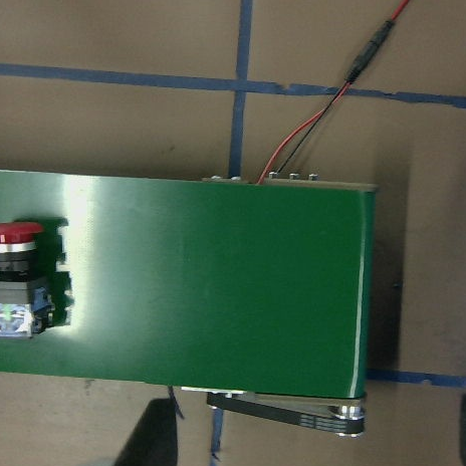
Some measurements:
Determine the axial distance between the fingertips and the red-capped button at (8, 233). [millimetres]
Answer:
Approximately 174 millimetres.
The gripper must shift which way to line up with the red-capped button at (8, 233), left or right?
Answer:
Left.
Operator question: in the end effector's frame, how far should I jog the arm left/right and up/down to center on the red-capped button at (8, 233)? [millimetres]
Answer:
205 millimetres to the left and 43 millimetres up.
